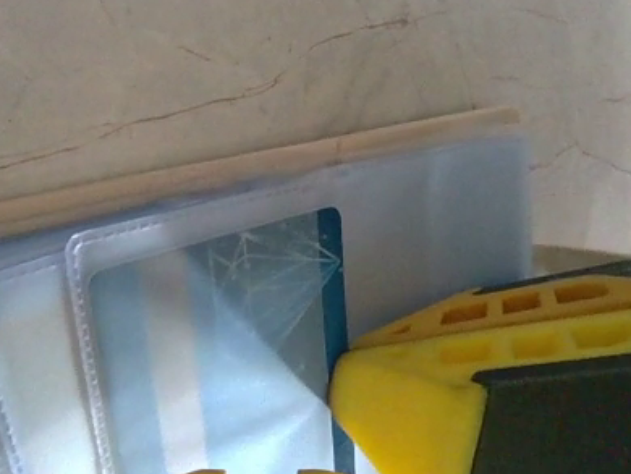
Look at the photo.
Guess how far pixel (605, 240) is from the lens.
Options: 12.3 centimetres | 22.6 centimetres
22.6 centimetres
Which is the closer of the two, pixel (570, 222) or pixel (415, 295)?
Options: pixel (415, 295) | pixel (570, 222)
pixel (415, 295)
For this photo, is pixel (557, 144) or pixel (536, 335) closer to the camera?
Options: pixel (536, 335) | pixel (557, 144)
pixel (536, 335)
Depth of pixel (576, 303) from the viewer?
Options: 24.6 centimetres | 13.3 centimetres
13.3 centimetres
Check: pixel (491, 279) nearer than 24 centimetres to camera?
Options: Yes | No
Yes
